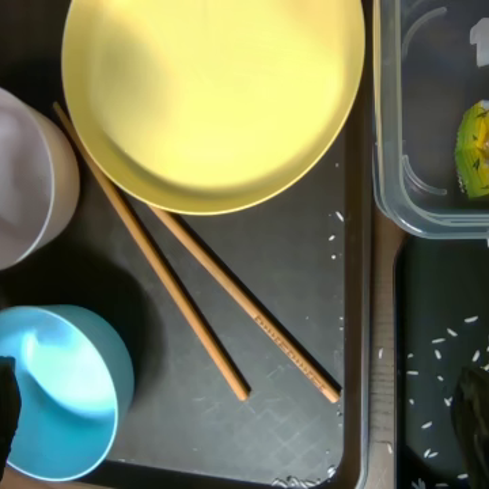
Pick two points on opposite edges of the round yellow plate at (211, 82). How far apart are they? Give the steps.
Actual size ~ 17.6 cm
Edges: (68, 107), (349, 107)
Size in pixels = 349 - 68 = 281 px
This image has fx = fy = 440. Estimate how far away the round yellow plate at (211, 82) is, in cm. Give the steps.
Distance from the camera = focal length * actual size / size in pixels = 440 * 17.6 / 281 = 27.6 cm
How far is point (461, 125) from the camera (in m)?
0.226
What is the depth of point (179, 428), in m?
0.313
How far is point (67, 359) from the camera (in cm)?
32.9
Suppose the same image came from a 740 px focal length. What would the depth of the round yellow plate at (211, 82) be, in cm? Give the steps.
Distance from the camera = focal length * actual size / size in pixels = 740 * 17.6 / 281 = 46.3 cm
